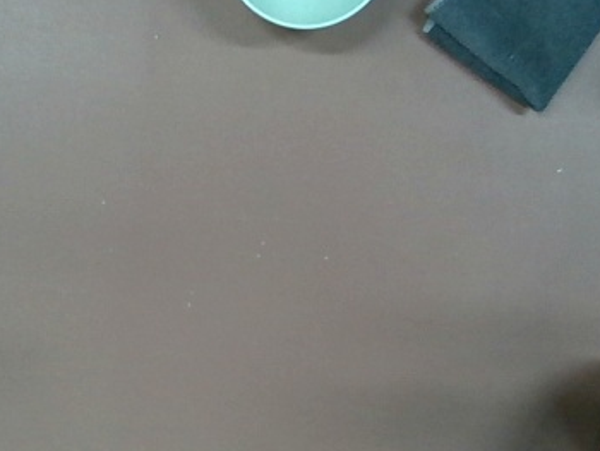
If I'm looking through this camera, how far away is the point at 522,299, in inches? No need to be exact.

22 inches

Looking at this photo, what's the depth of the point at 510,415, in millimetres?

572 millimetres

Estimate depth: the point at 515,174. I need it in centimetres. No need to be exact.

55 centimetres

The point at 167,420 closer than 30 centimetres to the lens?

nope

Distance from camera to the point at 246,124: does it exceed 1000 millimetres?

nope

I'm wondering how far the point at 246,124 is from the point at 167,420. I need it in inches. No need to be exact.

10 inches

